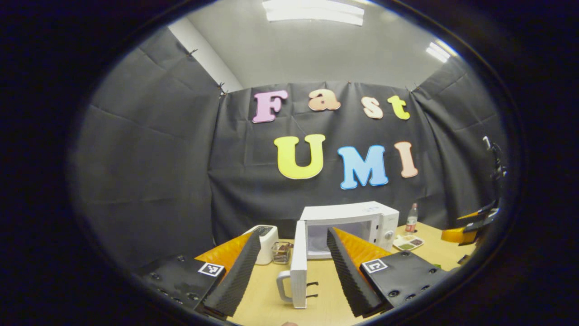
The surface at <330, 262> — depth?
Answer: 49.7 centimetres
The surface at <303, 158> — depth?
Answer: 94.9 centimetres
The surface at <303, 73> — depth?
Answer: 211.3 centimetres
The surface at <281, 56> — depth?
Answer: 173.1 centimetres
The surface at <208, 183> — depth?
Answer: 91.6 centimetres
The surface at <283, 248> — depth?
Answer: 57.0 centimetres
